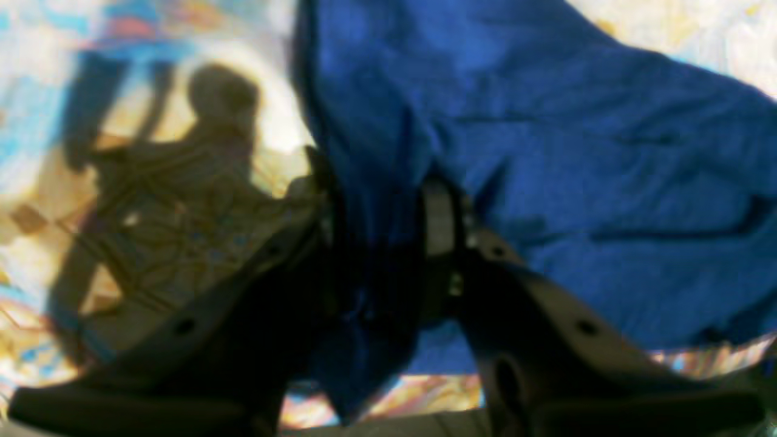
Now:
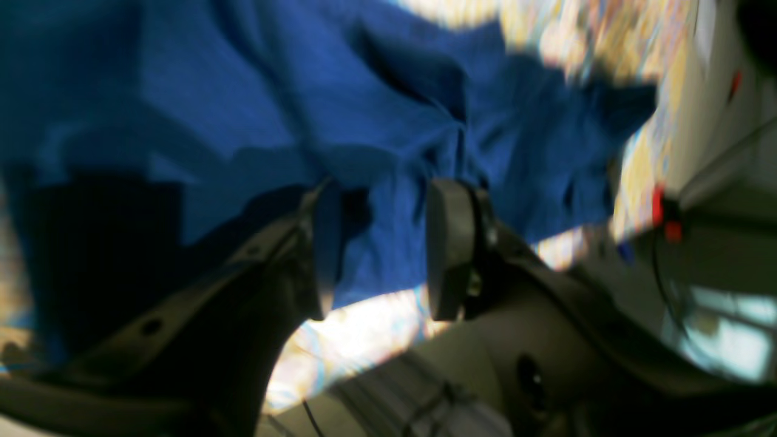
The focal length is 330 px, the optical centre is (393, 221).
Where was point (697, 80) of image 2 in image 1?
out of view
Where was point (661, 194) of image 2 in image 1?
out of view
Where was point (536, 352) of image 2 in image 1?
on the gripper
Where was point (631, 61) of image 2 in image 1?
out of view
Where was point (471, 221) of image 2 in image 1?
on the gripper
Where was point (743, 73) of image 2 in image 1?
out of view
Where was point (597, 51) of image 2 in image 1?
out of view
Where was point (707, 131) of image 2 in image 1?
out of view
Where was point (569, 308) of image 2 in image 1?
on the gripper
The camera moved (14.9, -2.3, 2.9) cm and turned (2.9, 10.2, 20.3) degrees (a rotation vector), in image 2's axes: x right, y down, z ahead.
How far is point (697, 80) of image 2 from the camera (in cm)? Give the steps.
Match in image 1: out of view, so can't triangulate
Estimated depth ≈ 58.1 cm
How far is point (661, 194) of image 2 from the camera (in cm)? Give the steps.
Match in image 1: out of view, so can't triangulate
Estimated depth ≈ 54.9 cm
